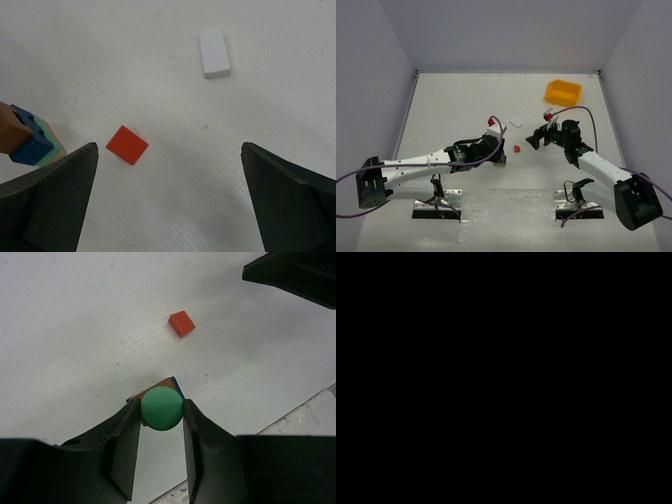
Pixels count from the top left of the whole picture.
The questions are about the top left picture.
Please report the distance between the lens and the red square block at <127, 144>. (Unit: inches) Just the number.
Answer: 10.2
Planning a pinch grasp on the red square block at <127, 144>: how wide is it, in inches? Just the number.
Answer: 1.5
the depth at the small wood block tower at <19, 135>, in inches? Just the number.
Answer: 8.8
